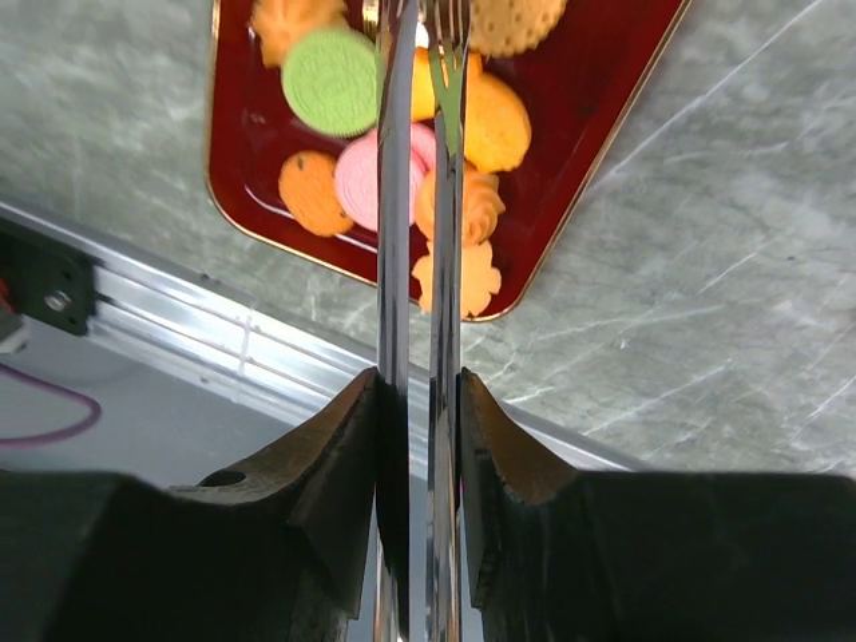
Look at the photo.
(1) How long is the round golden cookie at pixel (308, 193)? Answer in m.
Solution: I'd put the round golden cookie at pixel (308, 193) at 0.042 m.
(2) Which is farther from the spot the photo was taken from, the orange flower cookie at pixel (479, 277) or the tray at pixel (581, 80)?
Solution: It would be the orange flower cookie.
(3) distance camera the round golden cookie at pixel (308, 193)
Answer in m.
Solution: Roughly 0.259 m.
